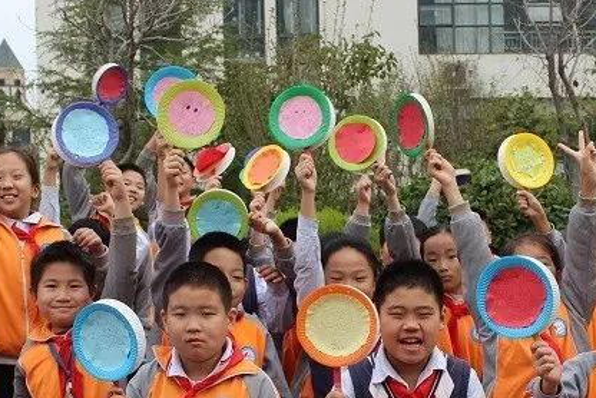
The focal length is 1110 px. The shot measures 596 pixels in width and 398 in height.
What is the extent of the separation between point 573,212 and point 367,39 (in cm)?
1389

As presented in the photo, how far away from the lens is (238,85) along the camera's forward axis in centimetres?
1689

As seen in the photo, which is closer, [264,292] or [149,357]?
[149,357]

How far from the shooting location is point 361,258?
15.7ft

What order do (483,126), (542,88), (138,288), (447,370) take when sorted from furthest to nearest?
(542,88) > (483,126) > (138,288) > (447,370)

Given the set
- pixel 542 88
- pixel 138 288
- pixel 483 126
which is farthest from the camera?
pixel 542 88

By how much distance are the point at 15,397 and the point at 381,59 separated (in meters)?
16.4

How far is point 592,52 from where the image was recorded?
22.9 meters

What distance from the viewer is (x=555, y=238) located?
212 inches

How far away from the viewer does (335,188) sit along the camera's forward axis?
1386 centimetres

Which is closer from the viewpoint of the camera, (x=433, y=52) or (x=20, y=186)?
(x=20, y=186)

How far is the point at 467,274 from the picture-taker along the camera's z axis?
4805 millimetres

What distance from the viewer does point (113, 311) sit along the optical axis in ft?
12.6

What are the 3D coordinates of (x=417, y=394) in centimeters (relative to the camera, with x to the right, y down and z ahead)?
(43, 71, 398)

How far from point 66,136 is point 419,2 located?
21490 mm

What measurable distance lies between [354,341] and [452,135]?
1552 cm

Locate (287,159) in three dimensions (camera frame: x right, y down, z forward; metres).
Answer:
(-0.05, -0.19, 5.60)

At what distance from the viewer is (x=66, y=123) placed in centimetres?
521

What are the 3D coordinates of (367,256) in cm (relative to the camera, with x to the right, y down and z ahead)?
(30, 25, 480)

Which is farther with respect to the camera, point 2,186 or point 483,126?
point 483,126

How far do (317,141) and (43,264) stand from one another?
1.49 m

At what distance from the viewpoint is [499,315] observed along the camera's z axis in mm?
4073

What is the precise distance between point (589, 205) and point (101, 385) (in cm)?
221
